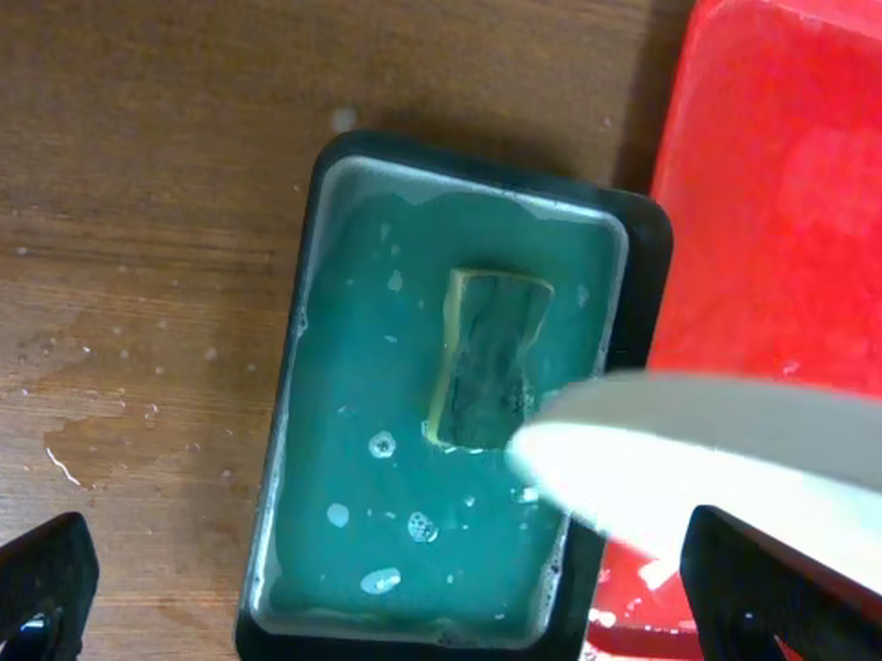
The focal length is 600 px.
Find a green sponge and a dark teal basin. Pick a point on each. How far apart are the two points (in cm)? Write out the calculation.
Green sponge: pixel (487, 358), depth ≈ 31.6 cm
Dark teal basin: pixel (309, 368), depth ≈ 31.4 cm
Gap across the image ≈ 9.4 cm
Depth gap = 31.6 − 31.4 = 0.2 cm
Distance = √(gap across the image² + depth gap²) = √(9.4² + 0.2²) = 9.4 cm
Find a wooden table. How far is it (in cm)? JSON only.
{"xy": [43, 349], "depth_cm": 29.6}
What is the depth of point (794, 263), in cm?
37.0
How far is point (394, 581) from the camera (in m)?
0.336
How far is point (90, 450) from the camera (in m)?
0.305
